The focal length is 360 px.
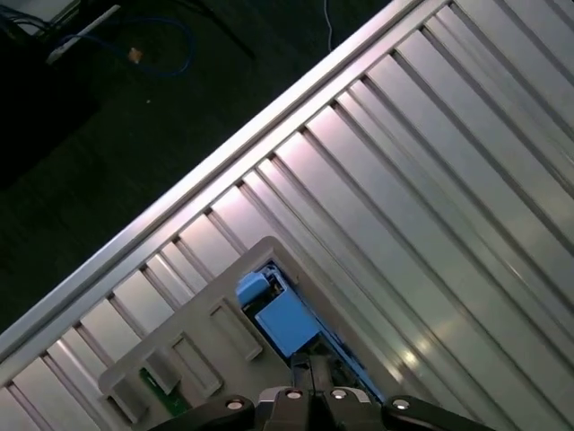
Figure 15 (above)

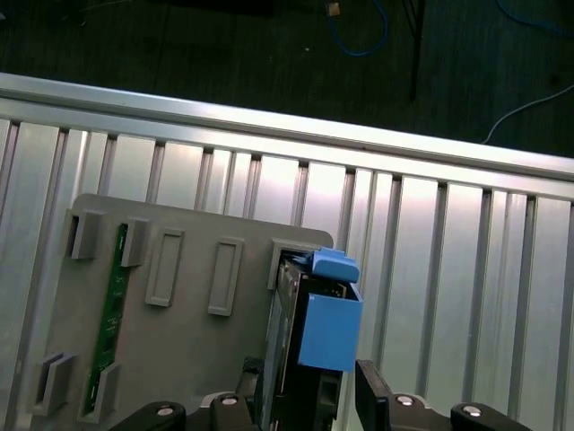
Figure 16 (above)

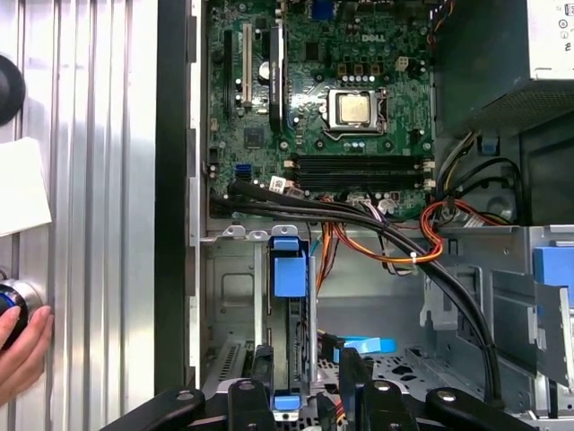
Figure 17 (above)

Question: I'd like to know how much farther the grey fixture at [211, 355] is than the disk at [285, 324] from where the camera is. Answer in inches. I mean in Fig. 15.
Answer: 5.7 inches

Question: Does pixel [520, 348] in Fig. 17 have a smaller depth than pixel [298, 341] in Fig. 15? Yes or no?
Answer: No

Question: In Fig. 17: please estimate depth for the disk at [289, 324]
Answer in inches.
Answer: 9.5 inches

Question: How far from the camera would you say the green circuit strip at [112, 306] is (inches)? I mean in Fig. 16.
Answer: 10.0 inches

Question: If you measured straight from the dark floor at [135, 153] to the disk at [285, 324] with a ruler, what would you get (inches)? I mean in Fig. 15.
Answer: 44.1 inches

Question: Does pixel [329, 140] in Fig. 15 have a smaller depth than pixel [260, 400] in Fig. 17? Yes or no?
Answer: No

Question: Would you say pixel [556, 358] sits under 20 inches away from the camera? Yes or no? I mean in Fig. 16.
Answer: Yes

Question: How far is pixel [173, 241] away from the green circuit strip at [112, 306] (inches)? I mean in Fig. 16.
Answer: 2.5 inches

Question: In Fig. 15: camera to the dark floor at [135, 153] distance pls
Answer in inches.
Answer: 45.0 inches

